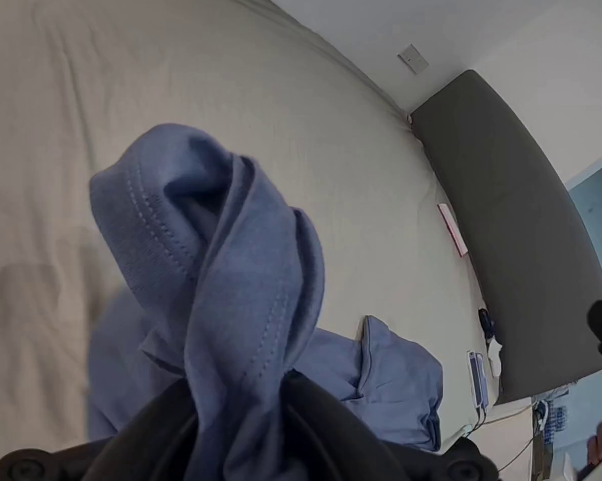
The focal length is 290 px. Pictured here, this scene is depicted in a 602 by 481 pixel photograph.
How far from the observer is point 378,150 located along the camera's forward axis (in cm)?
77.5

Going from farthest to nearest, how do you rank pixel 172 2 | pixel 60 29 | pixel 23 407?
pixel 172 2, pixel 60 29, pixel 23 407

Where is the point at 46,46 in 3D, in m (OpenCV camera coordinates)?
(-0.299, -0.247, 0.197)

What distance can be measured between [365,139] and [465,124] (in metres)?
0.869

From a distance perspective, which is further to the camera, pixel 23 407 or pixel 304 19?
pixel 304 19

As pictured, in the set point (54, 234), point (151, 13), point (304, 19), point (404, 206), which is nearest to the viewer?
point (54, 234)

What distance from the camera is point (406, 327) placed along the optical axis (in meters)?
0.476

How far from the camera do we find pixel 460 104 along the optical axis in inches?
49.70

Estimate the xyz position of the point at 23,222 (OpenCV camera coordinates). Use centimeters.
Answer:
(-20.5, -1.3, 14.4)

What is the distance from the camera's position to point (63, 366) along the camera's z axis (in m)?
0.133

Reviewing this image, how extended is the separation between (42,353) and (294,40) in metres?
1.014

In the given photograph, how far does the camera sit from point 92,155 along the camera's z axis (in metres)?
0.207

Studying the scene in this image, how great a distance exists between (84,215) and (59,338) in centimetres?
10.2

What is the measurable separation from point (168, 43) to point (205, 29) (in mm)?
152

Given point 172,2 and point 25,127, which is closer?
point 25,127

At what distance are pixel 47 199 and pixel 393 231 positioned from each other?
581 mm

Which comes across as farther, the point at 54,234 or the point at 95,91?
the point at 95,91

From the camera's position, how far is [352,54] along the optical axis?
1.207 meters

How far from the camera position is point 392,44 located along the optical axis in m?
1.165

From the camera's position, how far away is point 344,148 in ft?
1.967

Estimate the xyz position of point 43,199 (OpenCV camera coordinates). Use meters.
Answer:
(-0.201, -0.033, 0.162)

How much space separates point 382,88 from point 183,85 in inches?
53.65

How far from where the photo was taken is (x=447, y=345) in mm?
584
